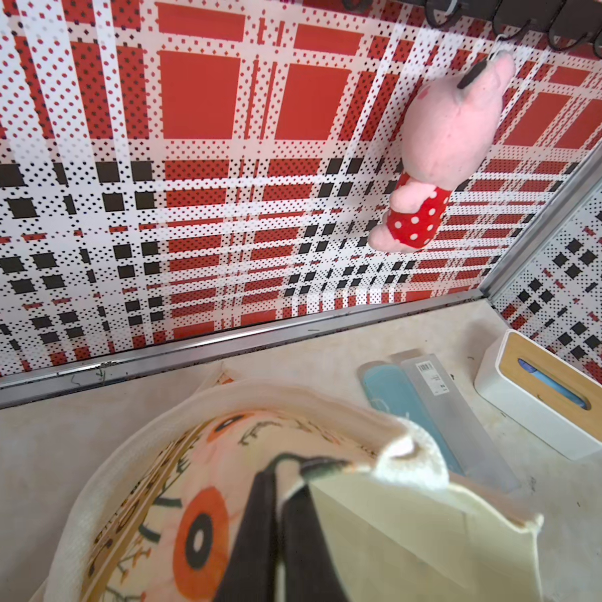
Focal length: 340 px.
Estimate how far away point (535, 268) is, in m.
0.719
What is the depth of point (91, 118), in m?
0.287
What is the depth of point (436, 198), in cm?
37.9
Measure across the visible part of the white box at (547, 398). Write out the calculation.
Real size: about 13.4 cm
Opposite edges: (526, 428), (571, 365)
Size in pixels = sqrt((571 - 526)^2 + (428 - 365)^2) = 77 px
